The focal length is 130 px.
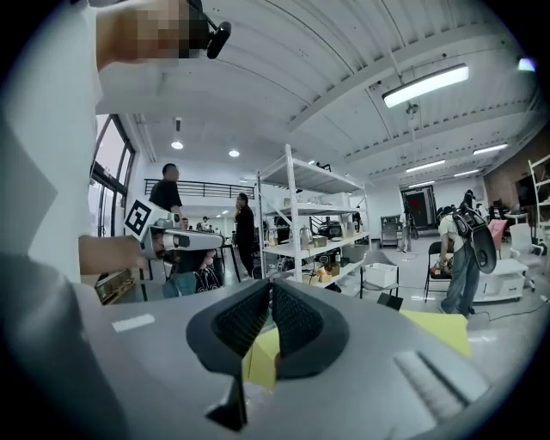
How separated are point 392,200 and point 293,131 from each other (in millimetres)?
4818

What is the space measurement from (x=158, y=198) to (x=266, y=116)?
183.1 centimetres

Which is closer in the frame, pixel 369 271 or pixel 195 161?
pixel 369 271

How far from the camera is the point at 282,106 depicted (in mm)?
1552

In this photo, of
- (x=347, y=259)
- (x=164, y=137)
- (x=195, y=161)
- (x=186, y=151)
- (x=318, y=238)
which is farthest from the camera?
(x=195, y=161)

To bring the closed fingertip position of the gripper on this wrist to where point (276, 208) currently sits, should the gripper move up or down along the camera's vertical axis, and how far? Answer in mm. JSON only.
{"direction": "up", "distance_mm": 128}

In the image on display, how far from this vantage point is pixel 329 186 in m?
2.072

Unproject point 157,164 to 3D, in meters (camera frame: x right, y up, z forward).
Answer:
(-5.938, 2.656, 5.188)

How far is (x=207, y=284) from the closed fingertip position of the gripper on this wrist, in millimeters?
2041

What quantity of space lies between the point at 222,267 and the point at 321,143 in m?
3.637

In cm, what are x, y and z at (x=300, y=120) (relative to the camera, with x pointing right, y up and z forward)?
(41.8, 142.9, 168.2)

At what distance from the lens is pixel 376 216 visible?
14.754 ft

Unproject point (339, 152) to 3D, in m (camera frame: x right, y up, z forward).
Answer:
(1.634, 1.538, 2.778)

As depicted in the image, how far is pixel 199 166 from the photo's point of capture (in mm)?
6356

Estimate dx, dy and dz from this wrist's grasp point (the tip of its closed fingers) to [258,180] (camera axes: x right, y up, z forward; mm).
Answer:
(-174, 507, 1506)

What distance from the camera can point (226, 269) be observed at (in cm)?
312.0

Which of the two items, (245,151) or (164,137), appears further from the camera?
(245,151)

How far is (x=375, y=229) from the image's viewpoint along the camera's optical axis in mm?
4577

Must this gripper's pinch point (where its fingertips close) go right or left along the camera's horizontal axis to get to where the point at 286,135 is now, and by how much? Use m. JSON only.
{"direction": "right", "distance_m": 0.236}

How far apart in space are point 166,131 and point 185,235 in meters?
6.522

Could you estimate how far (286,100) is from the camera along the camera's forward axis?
56.50 inches

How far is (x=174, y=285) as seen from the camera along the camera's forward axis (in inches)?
46.62

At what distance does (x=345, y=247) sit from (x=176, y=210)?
2.377 meters

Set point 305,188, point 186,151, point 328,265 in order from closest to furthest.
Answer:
point 328,265 < point 305,188 < point 186,151

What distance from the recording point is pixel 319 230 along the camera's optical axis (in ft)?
7.213

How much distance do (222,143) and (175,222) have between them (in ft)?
21.271

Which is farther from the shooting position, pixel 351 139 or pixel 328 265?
pixel 351 139
